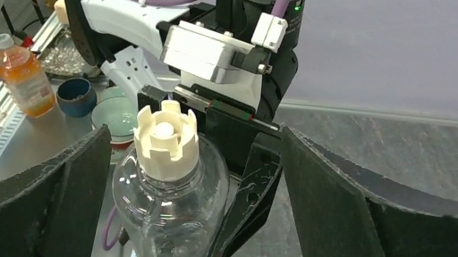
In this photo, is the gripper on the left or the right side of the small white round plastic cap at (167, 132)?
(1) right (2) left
1
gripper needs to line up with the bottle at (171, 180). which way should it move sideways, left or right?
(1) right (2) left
2
